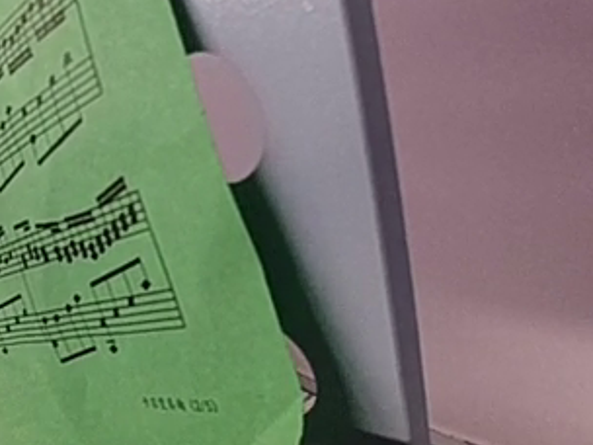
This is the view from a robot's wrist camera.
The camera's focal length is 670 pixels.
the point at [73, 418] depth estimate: 13.7 centimeters
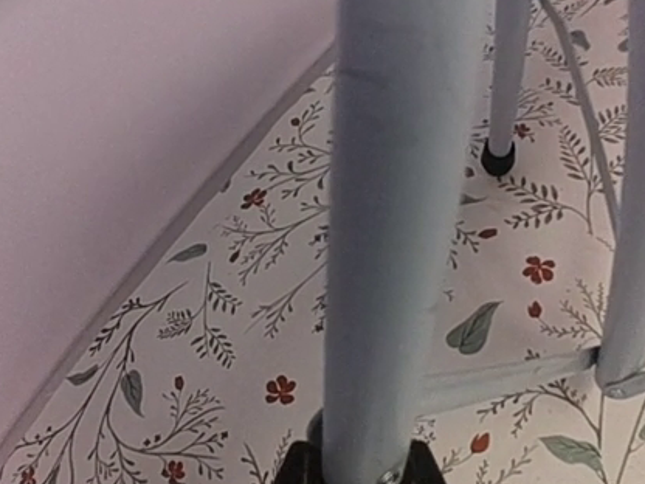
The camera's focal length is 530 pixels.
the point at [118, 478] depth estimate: 25.3 centimeters
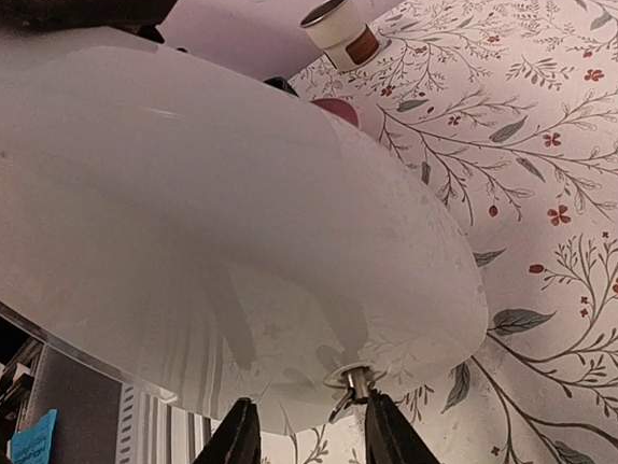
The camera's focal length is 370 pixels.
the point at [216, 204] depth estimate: 7.0 centimeters
